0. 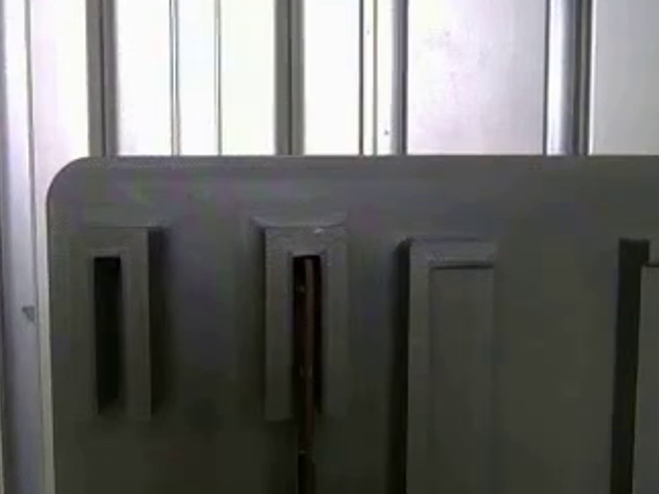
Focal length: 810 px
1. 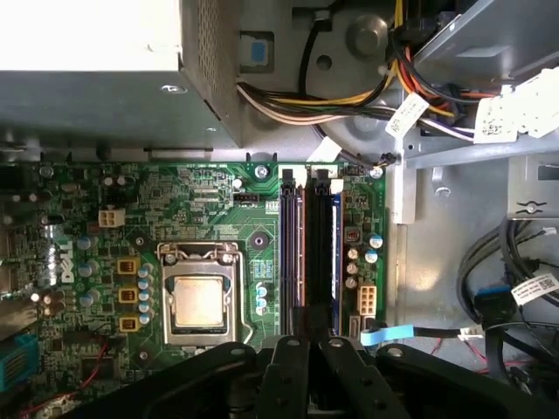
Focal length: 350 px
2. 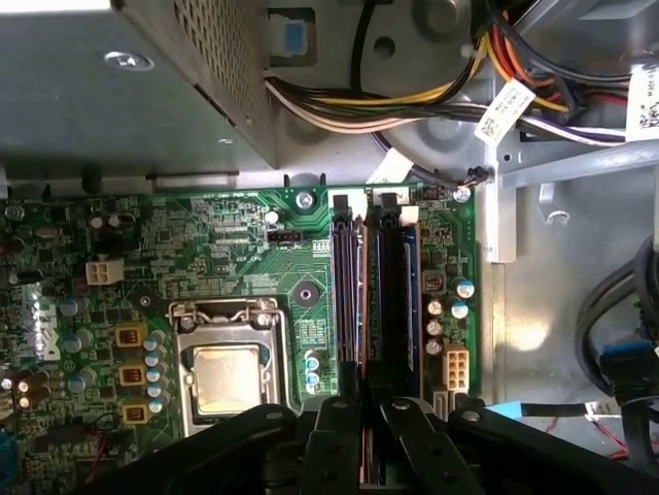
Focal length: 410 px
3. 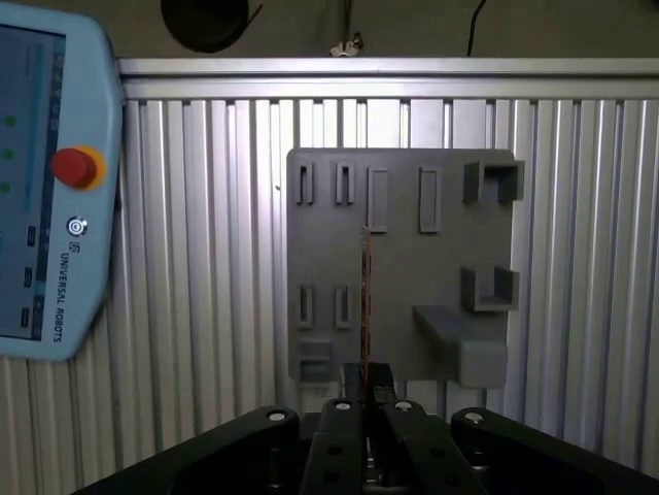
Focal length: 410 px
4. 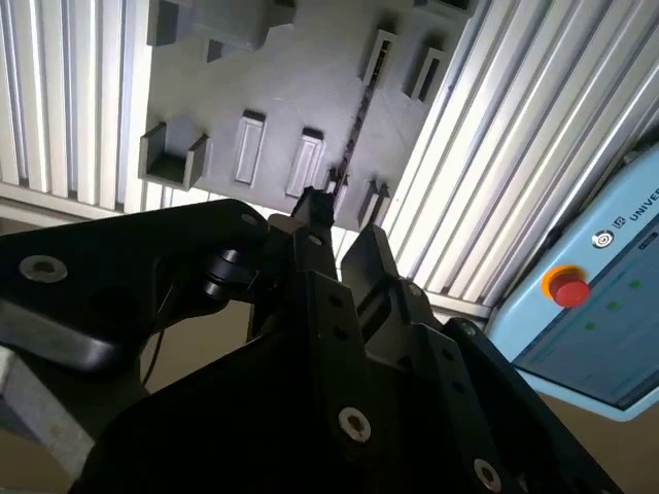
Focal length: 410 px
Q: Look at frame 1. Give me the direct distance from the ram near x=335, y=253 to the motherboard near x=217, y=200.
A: 0.08 meters
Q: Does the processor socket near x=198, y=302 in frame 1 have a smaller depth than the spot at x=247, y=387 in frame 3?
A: yes
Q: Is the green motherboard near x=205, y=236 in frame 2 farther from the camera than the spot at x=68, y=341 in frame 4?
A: yes
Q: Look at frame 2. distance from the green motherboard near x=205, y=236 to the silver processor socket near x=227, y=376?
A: 0.07 meters
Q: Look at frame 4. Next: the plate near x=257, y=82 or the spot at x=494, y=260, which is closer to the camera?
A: the plate near x=257, y=82
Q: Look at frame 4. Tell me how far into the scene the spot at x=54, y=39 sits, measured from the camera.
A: 0.29 meters
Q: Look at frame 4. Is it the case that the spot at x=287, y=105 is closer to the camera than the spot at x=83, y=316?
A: no
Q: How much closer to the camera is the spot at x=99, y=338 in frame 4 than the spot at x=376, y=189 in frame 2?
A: 0.12 meters
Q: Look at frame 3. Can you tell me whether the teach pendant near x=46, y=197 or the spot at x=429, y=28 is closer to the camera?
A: the teach pendant near x=46, y=197
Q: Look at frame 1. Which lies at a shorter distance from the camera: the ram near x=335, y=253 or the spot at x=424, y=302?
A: the ram near x=335, y=253
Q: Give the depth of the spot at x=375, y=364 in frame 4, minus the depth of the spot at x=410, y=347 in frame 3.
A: -0.30 meters
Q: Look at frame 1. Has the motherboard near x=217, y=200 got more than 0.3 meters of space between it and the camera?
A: no
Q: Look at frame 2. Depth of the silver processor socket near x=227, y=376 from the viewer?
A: 0.19 meters
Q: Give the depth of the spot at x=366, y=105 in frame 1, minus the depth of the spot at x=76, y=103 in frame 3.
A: -0.12 meters
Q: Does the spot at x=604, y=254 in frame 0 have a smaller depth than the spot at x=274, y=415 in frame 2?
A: no
